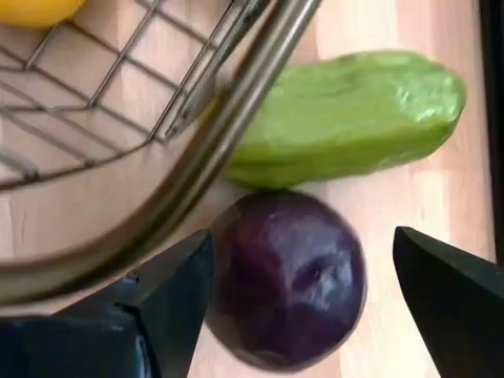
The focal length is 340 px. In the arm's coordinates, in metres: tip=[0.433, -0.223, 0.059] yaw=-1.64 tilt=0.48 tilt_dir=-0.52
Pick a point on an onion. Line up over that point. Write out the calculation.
Onion: at (289, 275)
Spot straight below the gripper: (294, 245)
Error right in the picture ≈ -0.001 m
Error up in the picture ≈ -0.009 m
Picture right, in the arm's axes = (cos(yaw), sin(yaw)) = (cos(-1.64), sin(-1.64)) = (-0.069, -0.998)
Picture up, in the arm's axes = (-sin(yaw), cos(yaw)) = (0.998, -0.069)
Move = error right × picture right + error up × picture up = -0.001 × (-0.069, -0.998) + (-0.009) × (0.998, -0.069) = (-0.009, 0.002) m
New position = tip + move = (0.433, -0.223) + (-0.009, 0.002) = (0.424, -0.221) m
Length of the move = √((-0.009)² + 0.002²) = 0.009 m
Lined up before moving (within 0.02 m)? 0.009 < 0.02, so yes
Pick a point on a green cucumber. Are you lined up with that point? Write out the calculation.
Green cucumber: at (352, 113)
Spot straight below the gripper: (294, 245)
Error right in the picture ≈ 0.024 m
Error up in the picture ≈ 0.048 m
Picture right, in the arm's axes = (cos(yaw), sin(yaw)) = (cos(-1.64), sin(-1.64)) = (-0.069, -0.998)
Picture up, in the arm's axes = (-sin(yaw), cos(yaw)) = (0.998, -0.069)
Move = error right × picture right + error up × picture up = 0.024 × (-0.069, -0.998) + 0.048 × (0.998, -0.069) = (0.046, -0.027) m
New position = tip + move = (0.433, -0.223) + (0.046, -0.027) = (0.479, -0.250) m
Length of the move = √(0.046² + (-0.027)²) = 0.053 m
Lined up (within 0.02 m)? 0.053 ≥ 0.02, so no
